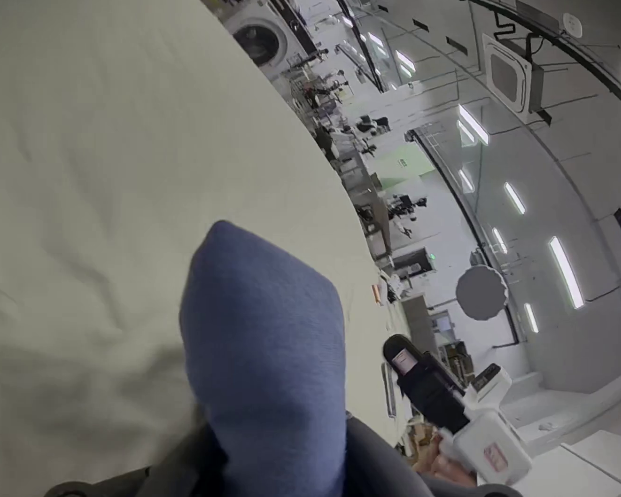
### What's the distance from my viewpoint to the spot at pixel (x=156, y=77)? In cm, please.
Approximately 23.5 cm.

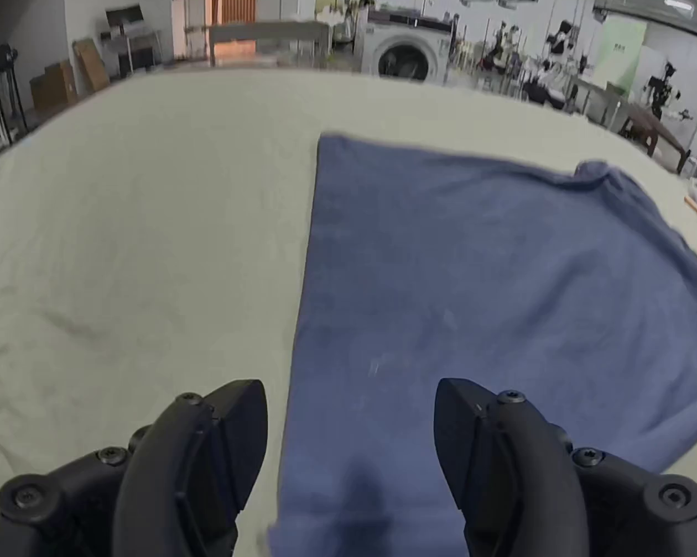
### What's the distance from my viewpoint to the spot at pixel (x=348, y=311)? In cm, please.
Approximately 21.5 cm.

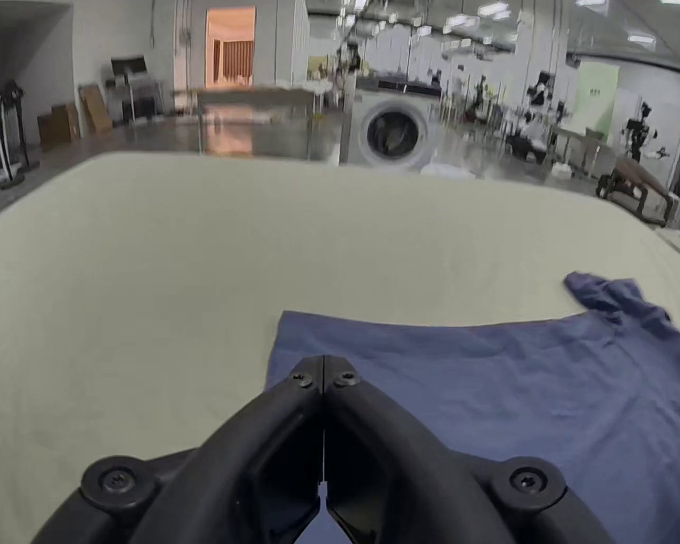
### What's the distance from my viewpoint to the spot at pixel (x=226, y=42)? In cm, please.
Approximately 482.6 cm.

